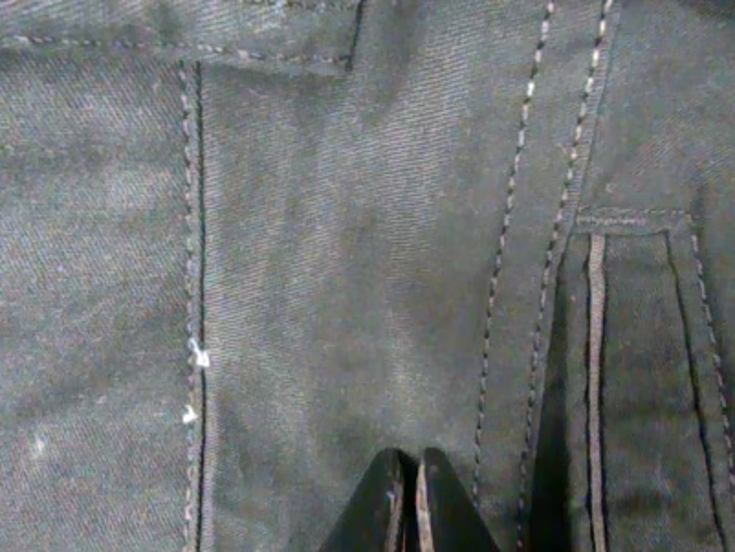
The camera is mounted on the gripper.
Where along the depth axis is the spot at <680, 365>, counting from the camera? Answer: 0.105 m
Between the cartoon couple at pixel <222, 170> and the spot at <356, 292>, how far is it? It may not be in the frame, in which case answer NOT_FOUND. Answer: NOT_FOUND
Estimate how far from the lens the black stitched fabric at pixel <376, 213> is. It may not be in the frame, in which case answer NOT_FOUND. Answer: 0.101 m
